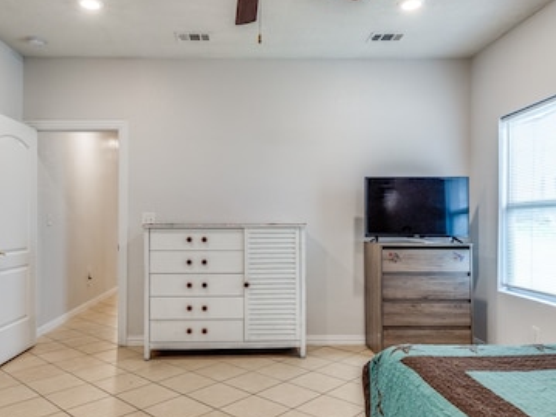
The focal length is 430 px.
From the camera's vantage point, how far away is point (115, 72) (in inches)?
154

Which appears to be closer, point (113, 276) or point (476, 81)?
point (476, 81)

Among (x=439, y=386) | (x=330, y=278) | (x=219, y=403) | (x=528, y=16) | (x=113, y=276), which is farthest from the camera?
(x=113, y=276)

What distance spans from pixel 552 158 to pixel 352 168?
1511mm

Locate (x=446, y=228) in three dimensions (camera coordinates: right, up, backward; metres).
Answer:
(1.44, -0.18, -3.93)

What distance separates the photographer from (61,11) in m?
3.01

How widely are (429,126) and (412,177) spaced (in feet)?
1.96

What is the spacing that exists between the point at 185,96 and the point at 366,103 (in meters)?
1.69

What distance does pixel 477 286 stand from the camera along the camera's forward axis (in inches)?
159

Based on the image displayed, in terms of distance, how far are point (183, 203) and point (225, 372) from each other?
1549mm

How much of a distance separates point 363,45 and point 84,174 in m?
3.57

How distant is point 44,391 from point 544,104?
4.01 metres

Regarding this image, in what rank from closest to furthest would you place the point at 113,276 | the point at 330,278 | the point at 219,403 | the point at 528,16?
1. the point at 219,403
2. the point at 528,16
3. the point at 330,278
4. the point at 113,276

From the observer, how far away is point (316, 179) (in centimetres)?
410

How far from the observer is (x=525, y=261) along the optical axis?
11.5ft

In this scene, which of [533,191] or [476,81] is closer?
[533,191]

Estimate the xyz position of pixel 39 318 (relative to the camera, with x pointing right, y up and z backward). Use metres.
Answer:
(-2.37, -1.09, -4.04)

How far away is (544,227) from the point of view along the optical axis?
3313mm

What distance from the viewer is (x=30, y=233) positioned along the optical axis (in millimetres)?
3590

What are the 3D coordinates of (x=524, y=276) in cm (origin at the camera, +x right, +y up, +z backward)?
(187, -53, -353)

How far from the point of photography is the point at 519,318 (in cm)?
351

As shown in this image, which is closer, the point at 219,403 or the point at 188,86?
the point at 219,403

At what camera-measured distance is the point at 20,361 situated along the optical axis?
131 inches
